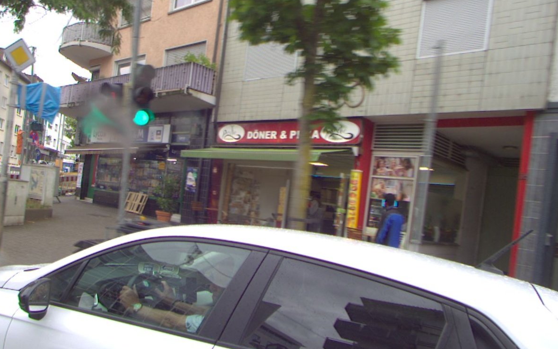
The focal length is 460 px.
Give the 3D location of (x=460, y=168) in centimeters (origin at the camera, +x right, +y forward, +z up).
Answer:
(485, 1347, 14)

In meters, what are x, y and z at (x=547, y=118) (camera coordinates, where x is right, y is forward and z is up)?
(5.21, 10.04, 1.02)

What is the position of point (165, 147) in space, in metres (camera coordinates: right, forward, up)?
(-4.37, 17.56, 1.00)

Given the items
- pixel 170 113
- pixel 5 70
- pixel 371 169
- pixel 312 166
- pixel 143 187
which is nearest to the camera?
pixel 312 166

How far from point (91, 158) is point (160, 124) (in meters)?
5.86

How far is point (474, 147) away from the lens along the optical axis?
14.0 metres

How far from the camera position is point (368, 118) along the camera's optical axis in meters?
12.6

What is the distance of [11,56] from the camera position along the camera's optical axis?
280 inches

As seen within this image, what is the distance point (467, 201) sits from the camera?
14236 mm

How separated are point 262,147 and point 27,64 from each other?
784 cm

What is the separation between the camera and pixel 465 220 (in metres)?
14.1

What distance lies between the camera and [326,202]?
19239mm

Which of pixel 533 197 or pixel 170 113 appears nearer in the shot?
pixel 533 197

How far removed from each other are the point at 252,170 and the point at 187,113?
135 inches

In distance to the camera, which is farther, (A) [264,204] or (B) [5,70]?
(B) [5,70]

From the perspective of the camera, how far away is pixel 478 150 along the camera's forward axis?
1416cm

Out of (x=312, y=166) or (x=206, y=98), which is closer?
(x=312, y=166)

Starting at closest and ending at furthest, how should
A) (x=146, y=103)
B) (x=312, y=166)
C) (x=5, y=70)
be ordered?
(x=312, y=166)
(x=146, y=103)
(x=5, y=70)

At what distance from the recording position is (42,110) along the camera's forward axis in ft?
25.1

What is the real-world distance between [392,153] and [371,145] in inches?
23.7

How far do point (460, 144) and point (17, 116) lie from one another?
6685cm

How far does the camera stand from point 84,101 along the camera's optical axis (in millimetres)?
19138

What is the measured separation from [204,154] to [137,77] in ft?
25.2
